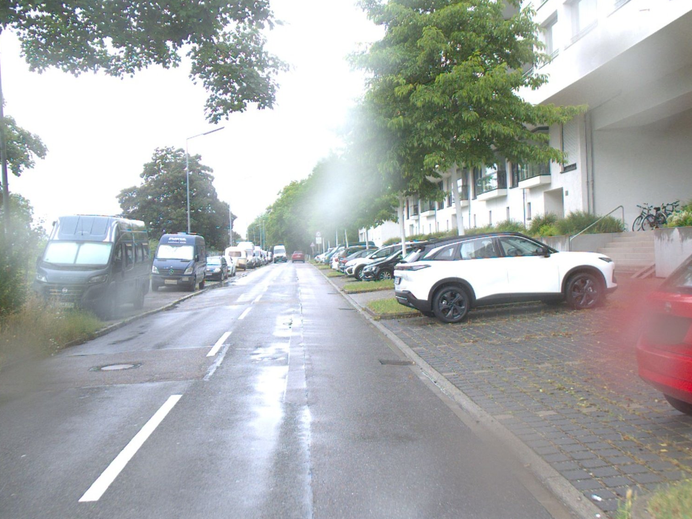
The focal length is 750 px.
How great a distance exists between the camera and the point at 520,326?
13306 mm

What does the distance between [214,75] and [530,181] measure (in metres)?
26.0

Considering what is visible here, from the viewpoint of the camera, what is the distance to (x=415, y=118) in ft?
56.7

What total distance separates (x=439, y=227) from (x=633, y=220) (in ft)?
108

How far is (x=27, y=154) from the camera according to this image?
26.4m

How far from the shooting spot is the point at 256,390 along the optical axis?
27.7 ft

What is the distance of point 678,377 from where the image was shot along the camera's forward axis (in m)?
5.59

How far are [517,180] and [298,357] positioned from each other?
3427 cm

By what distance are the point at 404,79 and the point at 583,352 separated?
9044mm

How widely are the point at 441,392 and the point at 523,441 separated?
224cm

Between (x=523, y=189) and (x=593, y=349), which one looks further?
(x=523, y=189)

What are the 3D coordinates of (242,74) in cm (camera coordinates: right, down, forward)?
(-196, -333, 1402)

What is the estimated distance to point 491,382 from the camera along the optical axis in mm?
8498

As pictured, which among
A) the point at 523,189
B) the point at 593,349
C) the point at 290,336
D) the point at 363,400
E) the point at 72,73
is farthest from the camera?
the point at 523,189

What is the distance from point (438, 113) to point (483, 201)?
33.2m

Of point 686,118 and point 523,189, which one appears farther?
point 523,189

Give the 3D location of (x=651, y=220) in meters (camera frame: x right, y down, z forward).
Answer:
(12.92, -1.58, 32.14)

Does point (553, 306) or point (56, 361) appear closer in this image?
point (56, 361)

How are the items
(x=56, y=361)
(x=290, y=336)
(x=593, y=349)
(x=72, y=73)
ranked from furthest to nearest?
(x=72, y=73), (x=290, y=336), (x=56, y=361), (x=593, y=349)

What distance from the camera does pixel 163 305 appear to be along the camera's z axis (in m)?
25.3

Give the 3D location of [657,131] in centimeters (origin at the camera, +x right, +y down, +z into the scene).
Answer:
(1315, -518, 3201)

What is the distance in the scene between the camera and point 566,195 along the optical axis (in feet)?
114

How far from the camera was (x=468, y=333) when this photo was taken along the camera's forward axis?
512 inches
